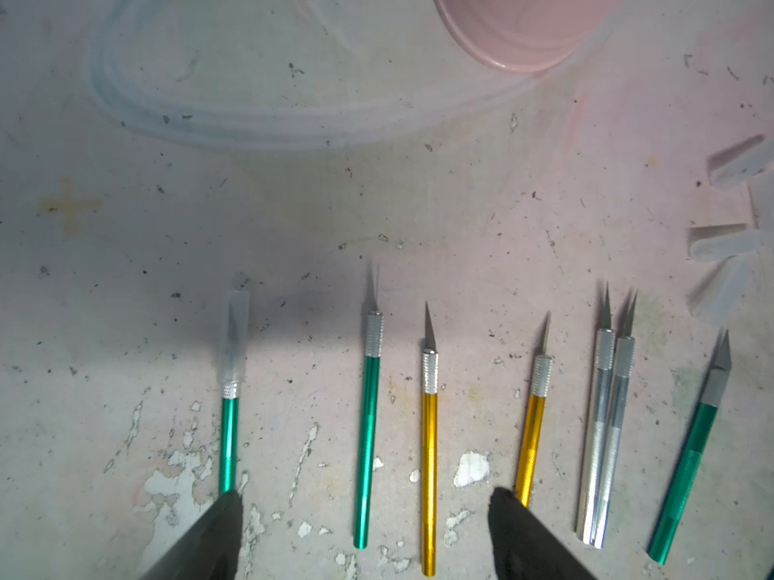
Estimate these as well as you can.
Is the capped knife seen at (229, 427) located on the left relative to the gripper in this image? Answer in JSON.
=> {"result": true}
What distance along the pointing axis separates the jaws from the capped knife seen at (229, 427) (millimeters)? Answer in JSON.
=> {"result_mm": 52}
